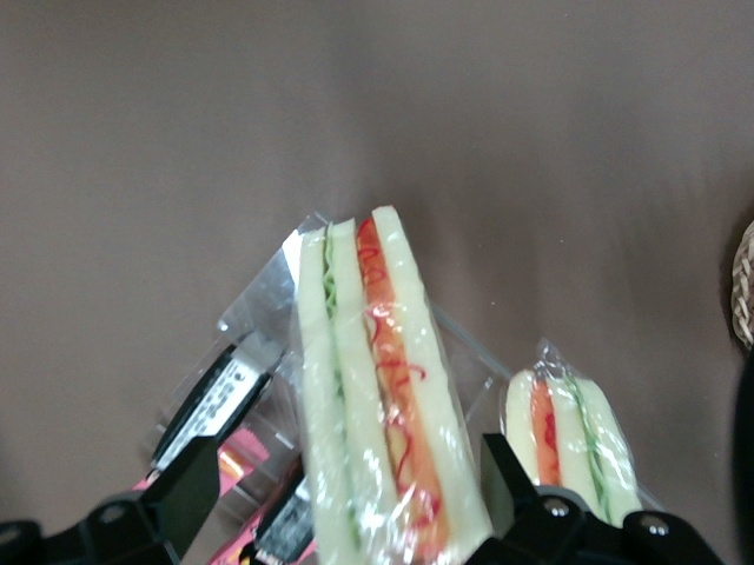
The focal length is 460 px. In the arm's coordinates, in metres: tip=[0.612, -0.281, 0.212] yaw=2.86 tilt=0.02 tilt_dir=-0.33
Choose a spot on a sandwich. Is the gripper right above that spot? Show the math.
Sandwich: pixel (382, 406)
Where the gripper would land: (353, 438)
Gap right in the image ≈ 0.010 m
Gap up in the image ≈ 0.013 m
Image right, in the arm's axes = (cos(yaw), sin(yaw)) = (cos(2.86), sin(2.86)) = (-0.961, 0.278)
Image up, in the arm's axes = (-sin(yaw), cos(yaw)) = (-0.278, -0.961)
Move = gap right * image right + gap up * image up = 0.010 * (-0.961, 0.278) + 0.013 * (-0.278, -0.961) = (-0.013, -0.010) m
New position = tip + move = (0.612, -0.281) + (-0.013, -0.010) = (0.599, -0.291) m
Distance to move = sqrt((-0.013)^2 + (-0.010)^2) = 0.016 m
Lined up (within 0.02 m)? 0.016 < 0.02, so yes
